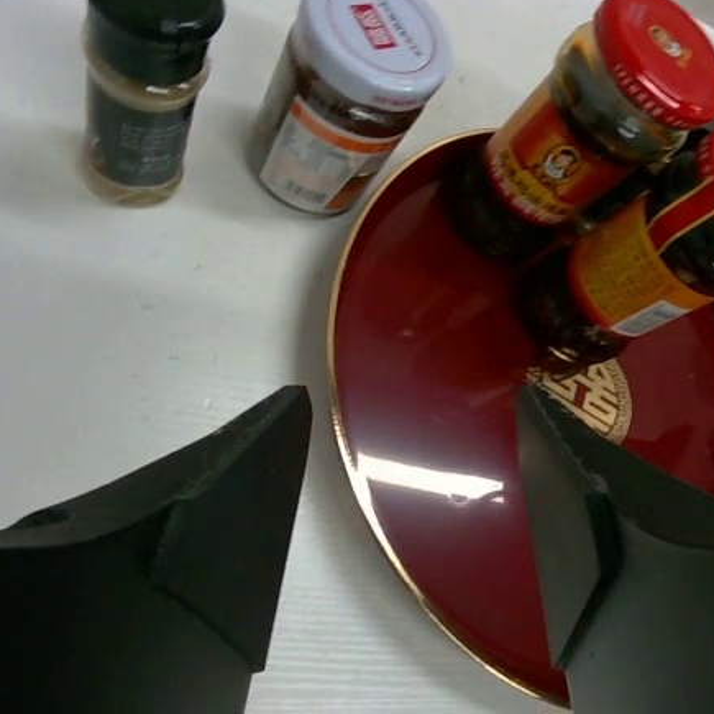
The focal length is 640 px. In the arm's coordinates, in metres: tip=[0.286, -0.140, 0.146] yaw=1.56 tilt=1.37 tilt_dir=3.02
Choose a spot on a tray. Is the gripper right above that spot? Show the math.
Tray: at (430, 352)
Spot straight below the gripper: (259, 499)
Offset right in the image ≈ 0.072 m
Offset up in the image ≈ 0.077 m
Image right, in the arm's axes = (cos(yaw), sin(yaw)) = (cos(1.56), sin(1.56)) = (0.011, 1.000)
Image up, in the arm's axes = (-sin(yaw), cos(yaw)) = (-1.000, 0.011)
Move = offset right × image right + offset up × image up = 0.072 × (0.011, 1.000) + 0.077 × (-1.000, 0.011) = (-0.076, 0.073) m
Goal = tip + move = (0.286, -0.140) + (-0.076, 0.073) = (0.210, -0.067) m
Distance to move = √((-0.076)² + 0.073²) = 0.105 m
Lined up (within 0.02 m)? 0.105 ≥ 0.02, so no
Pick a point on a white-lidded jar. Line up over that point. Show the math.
White-lidded jar: at (365, 61)
Spot straight below the gripper: (259, 499)
Offset right in the image ≈ -0.006 m (measured parallel to the ground, though from here the point appears right of the landing spot)
Offset up in the image ≈ 0.139 m
Image right, in the arm's axes = (cos(yaw), sin(yaw)) = (cos(1.56), sin(1.56)) = (0.011, 1.000)
Image up, in the arm's axes = (-sin(yaw), cos(yaw)) = (-1.000, 0.011)
Move = offset right × image right + offset up × image up = -0.006 × (0.011, 1.000) + 0.139 × (-1.000, 0.011) = (-0.139, -0.004) m
Goal = tip + move = (0.286, -0.140) + (-0.139, -0.004) = (0.147, -0.144) m
Distance to move = √((-0.139)² + (-0.004)²) = 0.139 m
Lined up to begin with (within 0.02 m)? 0.139 ≥ 0.02, so no
